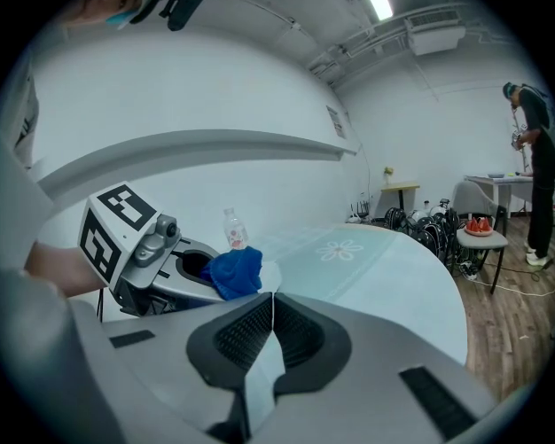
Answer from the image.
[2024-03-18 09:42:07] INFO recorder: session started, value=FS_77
Please tell me the depth of the spot at <191, 202> as seen from the camera. 71.4 centimetres
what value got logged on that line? FS_77
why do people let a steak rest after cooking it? resting helps the meat hold on to its juices when you cut it.
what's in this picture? a fisheye view from a gripper over a round table with a blue cloth and a clear bottle, while another gripper with black and white markers is on the left and a person stands off to the right.
Checking: how far is the cloth located at <232, 273> from my camera right now? 12.7 centimetres
How long would a straight line from the spot at <320, 128> to the cloth located at <232, 273> be? 184.6 centimetres
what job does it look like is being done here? handling or wiping with a cloth
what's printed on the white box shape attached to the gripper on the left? it has black and white square marker patterns on it.
